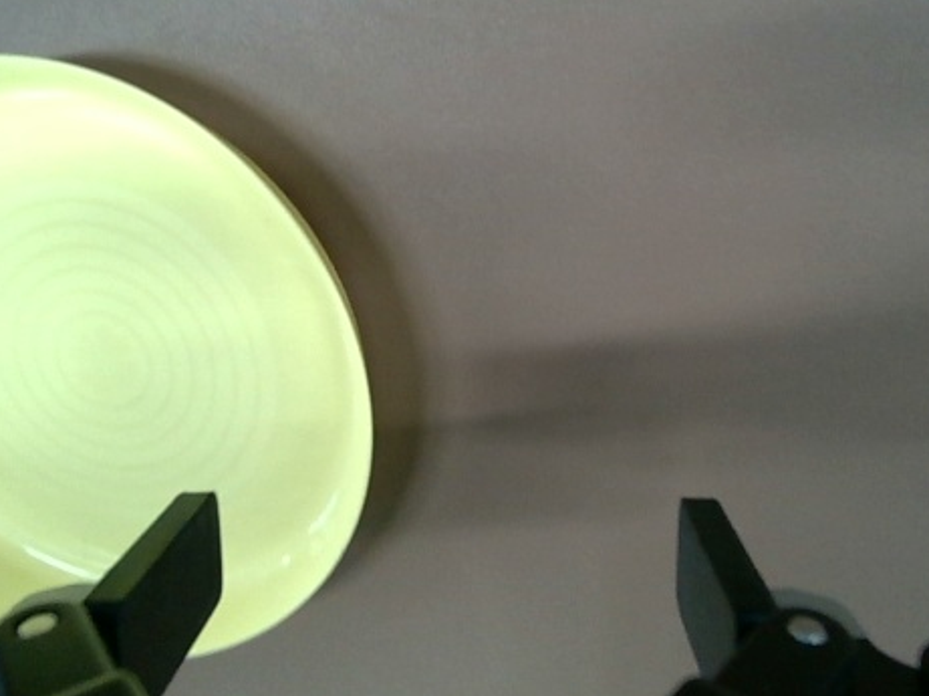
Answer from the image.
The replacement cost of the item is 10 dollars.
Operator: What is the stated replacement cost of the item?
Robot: The stated replacement cost is 10 dollars.
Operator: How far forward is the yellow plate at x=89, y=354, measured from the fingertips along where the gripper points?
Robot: Close to 6.7 centimeters.
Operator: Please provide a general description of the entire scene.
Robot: A round, yellow-green plate rests on a plain greyish-brown surface, partly cut off by the left edge of the photo. The two dark fingers of a gripper are visible in the lower corners, and the left one overlaps the plate. Soft shadows fall across the surface, which is otherwise empty.
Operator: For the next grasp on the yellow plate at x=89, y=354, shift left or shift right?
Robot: From what I can see, left.
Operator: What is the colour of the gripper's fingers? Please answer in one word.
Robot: Black
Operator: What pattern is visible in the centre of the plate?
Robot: The centre of the plate bears a pattern of concentric rings.
